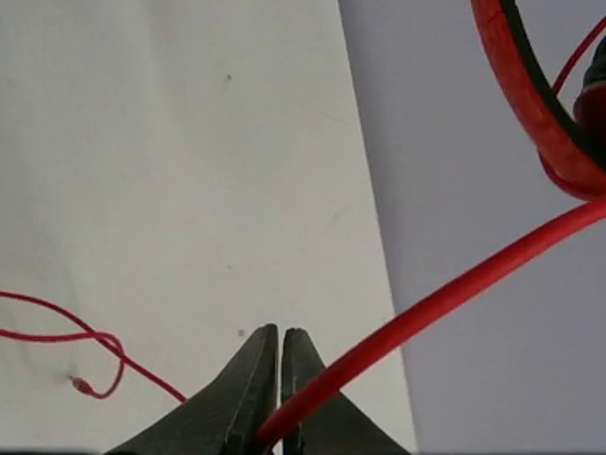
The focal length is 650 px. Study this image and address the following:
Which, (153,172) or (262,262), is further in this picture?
(262,262)

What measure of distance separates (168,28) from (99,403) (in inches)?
10.75

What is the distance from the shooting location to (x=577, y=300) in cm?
57.9

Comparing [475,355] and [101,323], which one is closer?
[101,323]

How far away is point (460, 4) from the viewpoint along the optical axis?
0.582 m

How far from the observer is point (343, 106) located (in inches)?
25.21

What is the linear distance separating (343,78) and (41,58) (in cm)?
31.1

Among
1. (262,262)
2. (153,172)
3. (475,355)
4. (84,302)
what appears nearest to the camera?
(84,302)

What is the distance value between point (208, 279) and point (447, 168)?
0.874 feet

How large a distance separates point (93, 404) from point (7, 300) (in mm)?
92

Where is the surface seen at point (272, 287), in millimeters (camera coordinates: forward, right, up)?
(555, -26, -52)

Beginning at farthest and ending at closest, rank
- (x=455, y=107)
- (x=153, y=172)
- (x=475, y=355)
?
(x=475, y=355) → (x=455, y=107) → (x=153, y=172)

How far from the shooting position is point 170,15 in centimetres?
48.7

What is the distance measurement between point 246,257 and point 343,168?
0.157 m

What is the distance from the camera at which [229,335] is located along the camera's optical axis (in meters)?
0.517

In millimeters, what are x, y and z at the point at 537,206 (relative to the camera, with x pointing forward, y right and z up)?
(582, 212, 18)

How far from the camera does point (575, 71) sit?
533mm

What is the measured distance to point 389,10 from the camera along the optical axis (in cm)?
62.7

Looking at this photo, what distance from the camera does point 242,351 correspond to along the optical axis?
120 millimetres

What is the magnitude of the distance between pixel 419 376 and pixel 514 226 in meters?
0.212

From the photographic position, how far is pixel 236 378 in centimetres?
10.7

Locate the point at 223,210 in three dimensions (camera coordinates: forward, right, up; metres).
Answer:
(0.518, -0.064, 0.013)

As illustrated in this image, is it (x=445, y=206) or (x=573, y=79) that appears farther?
(x=445, y=206)
